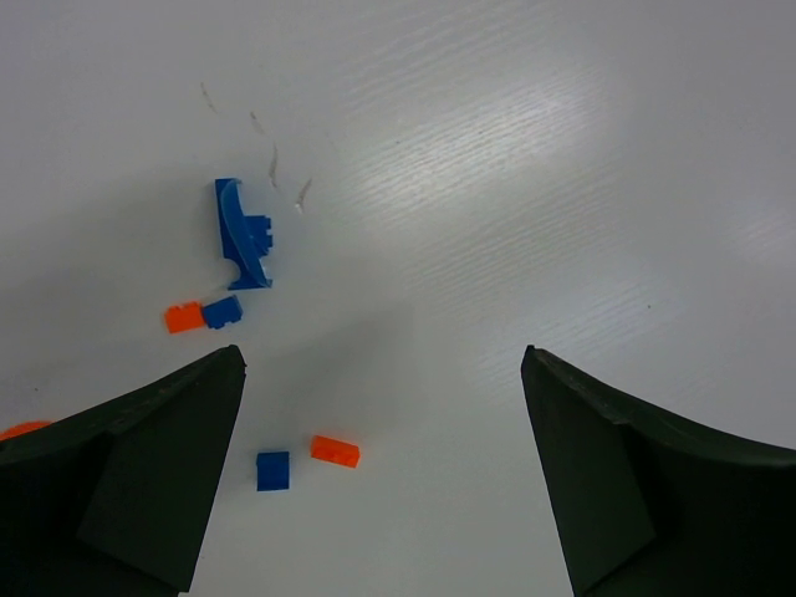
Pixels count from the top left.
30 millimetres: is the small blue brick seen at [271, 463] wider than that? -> no
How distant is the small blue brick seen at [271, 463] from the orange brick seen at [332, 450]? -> 31 millimetres
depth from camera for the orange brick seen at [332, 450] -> 244 millimetres
